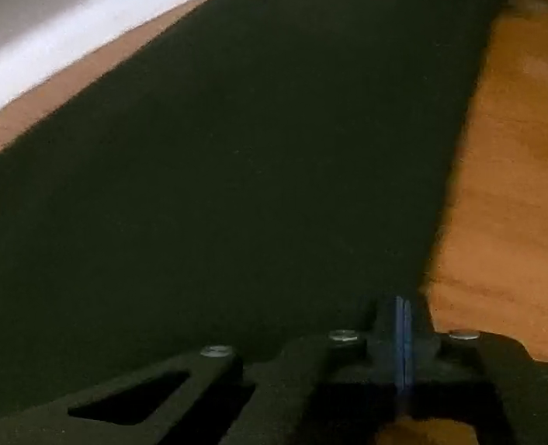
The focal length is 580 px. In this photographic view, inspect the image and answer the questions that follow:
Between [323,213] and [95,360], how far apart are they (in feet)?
0.336

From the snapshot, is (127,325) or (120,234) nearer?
(127,325)

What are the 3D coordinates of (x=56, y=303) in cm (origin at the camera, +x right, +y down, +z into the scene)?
(-8.4, 3.1, 21.1)

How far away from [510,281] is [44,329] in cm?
16.7

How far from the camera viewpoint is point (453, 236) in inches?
8.20

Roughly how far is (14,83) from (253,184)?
244mm

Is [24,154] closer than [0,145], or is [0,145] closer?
[24,154]

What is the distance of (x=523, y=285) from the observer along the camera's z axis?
0.183 metres

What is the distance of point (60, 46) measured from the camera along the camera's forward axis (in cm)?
40.7

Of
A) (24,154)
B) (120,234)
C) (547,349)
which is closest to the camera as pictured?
(547,349)

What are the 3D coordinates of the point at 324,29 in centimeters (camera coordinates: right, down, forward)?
(3.0, -12.2, 35.6)

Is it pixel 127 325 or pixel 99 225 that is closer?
pixel 127 325

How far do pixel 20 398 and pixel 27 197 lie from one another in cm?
11.4

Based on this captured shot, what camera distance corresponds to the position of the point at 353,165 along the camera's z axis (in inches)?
9.65

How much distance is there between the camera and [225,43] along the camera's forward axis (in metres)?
0.359

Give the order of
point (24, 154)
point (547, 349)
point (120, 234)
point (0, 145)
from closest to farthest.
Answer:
point (547, 349)
point (120, 234)
point (24, 154)
point (0, 145)

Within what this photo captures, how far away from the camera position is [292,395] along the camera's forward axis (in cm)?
8.8

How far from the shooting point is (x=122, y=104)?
0.318 meters

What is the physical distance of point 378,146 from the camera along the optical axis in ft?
0.828

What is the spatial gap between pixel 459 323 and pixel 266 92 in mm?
173

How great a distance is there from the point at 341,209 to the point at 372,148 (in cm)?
4.0

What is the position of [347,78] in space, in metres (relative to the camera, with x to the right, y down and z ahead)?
(0.038, -0.077, 0.304)

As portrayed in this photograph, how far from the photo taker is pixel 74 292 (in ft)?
0.704
